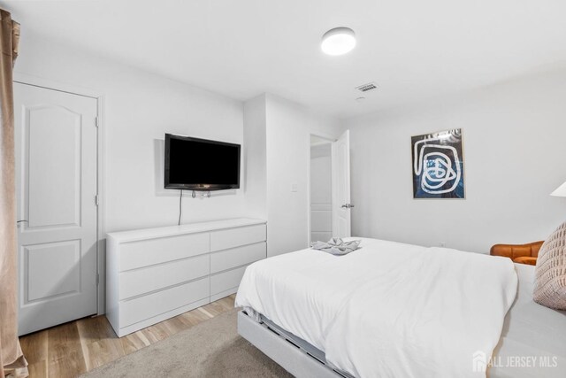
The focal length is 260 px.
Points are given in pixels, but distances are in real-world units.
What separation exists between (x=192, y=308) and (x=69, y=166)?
5.79ft

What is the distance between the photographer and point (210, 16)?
6.45 ft

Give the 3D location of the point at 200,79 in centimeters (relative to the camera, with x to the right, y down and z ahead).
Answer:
(-97, -129, 304)

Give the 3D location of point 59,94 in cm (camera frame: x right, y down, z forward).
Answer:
(-199, -84, 230)

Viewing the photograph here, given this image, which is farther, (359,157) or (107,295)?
(359,157)

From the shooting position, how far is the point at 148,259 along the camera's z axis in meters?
2.32

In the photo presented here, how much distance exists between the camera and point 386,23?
2029 mm

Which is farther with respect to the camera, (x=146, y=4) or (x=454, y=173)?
(x=454, y=173)

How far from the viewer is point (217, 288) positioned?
2.86 metres

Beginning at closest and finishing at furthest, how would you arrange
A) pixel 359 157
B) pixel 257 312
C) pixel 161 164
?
pixel 257 312, pixel 161 164, pixel 359 157

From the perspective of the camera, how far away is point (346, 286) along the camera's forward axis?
1.45 metres

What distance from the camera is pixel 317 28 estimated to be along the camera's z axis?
2.09 m

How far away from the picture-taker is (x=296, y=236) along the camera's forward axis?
3.81 m

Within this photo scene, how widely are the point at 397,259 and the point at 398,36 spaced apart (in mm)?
1866

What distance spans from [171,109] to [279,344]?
8.83 ft

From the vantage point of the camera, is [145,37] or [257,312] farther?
[145,37]

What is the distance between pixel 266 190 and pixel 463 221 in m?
2.65

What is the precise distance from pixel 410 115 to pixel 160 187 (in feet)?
11.9

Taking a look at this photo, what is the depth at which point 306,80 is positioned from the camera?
3074 millimetres

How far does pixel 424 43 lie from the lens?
232 centimetres

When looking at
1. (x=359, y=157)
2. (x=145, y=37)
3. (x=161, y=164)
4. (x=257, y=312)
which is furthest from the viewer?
(x=359, y=157)

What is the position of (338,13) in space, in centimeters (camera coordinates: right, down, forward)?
(41, -131, 192)

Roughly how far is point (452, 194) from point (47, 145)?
14.9 feet
